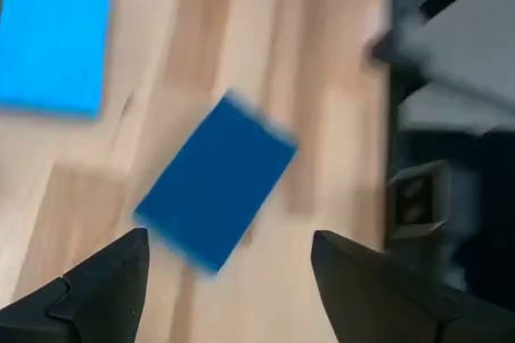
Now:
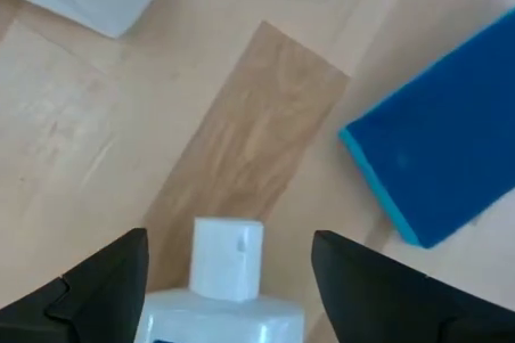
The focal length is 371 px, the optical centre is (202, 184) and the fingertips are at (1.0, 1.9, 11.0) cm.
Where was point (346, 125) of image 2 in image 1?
[135, 209]
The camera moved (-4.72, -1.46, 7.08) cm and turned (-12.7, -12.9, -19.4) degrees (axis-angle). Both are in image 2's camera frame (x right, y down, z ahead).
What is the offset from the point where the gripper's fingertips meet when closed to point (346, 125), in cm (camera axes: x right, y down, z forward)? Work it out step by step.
Match in image 1: (135, 209)
Lens distortion: small
With the camera's turn undone = (135, 209) rotated by (12.7, 12.9, 19.4) degrees = (227, 118)
Shift in x = 227 − 346 = -119 px
Pixels from centre = 227 − 202 = 25 px
Depth = (focal length × move right − pixels from centre × move ahead) ÷ shift = (371 × (-4.72) − 25 × 7.08) ÷ (-119) = (-1751.12 − 177) ÷ (-119) = -1928.12 ÷ (-119) = 16.2 cm
Right of the camera = (x − centre x) × depth ÷ focal length = (346 − 202) × 16.2 ÷ 371 = 6.3 cm
Down from the camera = (y − centre y) × depth ÷ focal length = (125 − 184) × 16.2 ÷ 371 = -2.6 cm
From the fingertips = (right, down, depth) − fingertips = (6.3, -2.6, 16.2) − (1.0, 1.9, 11.0) = (5.3, -4.5, 5.2) cm
Would the fingertips close on that exact spot? no
